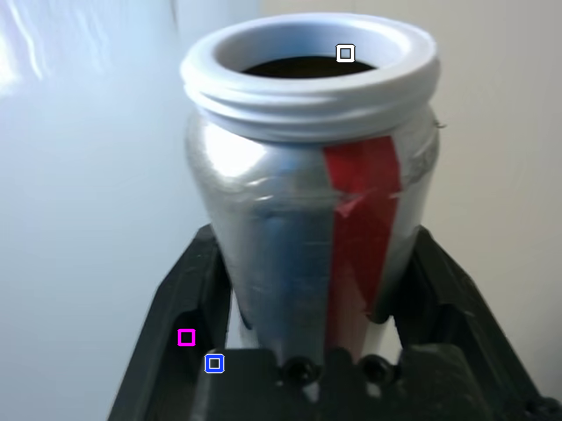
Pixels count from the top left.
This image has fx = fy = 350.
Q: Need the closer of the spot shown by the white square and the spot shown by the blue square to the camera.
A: the spot shown by the blue square
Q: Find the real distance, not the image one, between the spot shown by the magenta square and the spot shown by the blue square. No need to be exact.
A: 2 centimetres
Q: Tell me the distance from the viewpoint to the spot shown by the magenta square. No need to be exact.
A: 8 centimetres
